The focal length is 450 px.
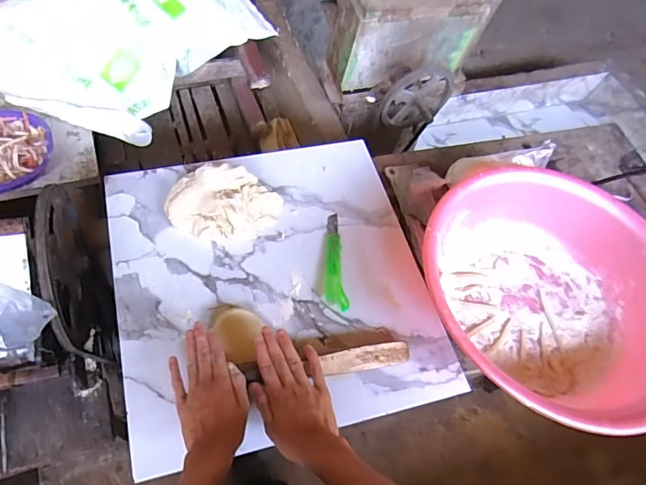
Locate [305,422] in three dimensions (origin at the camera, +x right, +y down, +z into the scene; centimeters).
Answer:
(-2.3, 22.4, 56.5)

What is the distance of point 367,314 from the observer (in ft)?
2.435

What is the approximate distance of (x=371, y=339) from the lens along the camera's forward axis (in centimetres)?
72.3

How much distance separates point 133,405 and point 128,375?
0.144 ft

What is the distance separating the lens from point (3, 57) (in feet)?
3.111

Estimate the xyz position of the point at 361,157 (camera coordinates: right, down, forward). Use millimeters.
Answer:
(74, -168, 902)

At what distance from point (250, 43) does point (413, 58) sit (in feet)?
1.436

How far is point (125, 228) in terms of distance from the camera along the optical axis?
2.396ft

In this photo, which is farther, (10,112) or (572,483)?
(572,483)

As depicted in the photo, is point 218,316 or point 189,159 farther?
point 189,159

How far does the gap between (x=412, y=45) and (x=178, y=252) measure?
84.1 cm

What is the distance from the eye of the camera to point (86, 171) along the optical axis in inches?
39.58

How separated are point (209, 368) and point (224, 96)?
1067mm

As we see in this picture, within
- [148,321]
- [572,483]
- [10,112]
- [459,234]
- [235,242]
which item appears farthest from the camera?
[572,483]

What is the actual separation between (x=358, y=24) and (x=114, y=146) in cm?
71.5

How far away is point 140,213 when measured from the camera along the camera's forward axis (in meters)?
0.747

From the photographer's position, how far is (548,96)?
7.663 feet

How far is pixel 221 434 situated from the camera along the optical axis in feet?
1.790

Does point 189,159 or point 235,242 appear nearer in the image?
point 235,242

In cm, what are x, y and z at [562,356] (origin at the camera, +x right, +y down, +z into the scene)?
(39.5, 18.8, 79.3)

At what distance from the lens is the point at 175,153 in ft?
4.240

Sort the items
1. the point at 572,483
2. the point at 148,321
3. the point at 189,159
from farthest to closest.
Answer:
the point at 572,483
the point at 189,159
the point at 148,321

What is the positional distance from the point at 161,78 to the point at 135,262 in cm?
59.0
